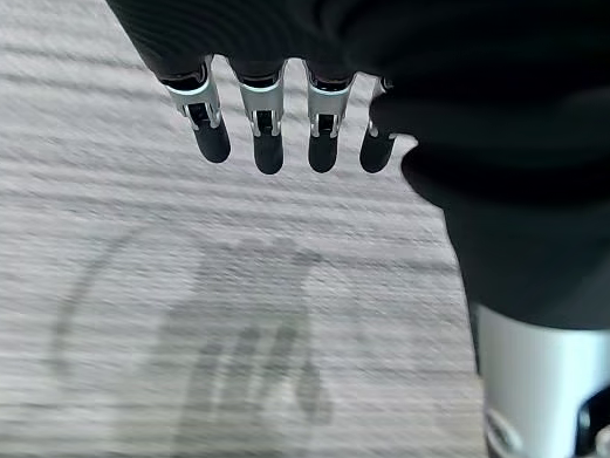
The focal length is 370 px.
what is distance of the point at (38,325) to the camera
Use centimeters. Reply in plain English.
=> About 20.2 centimeters.
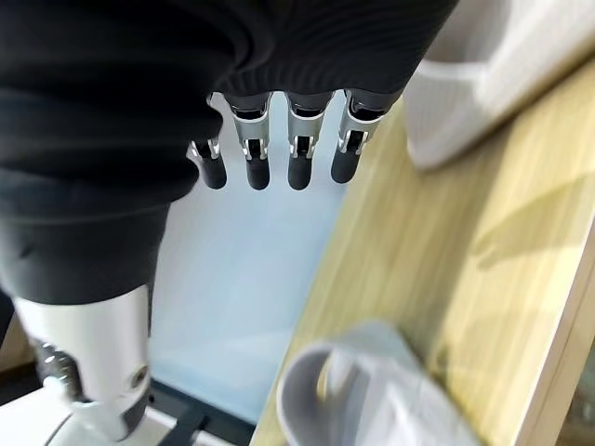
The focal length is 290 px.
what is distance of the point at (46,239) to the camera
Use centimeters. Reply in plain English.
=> About 5.5 centimeters.
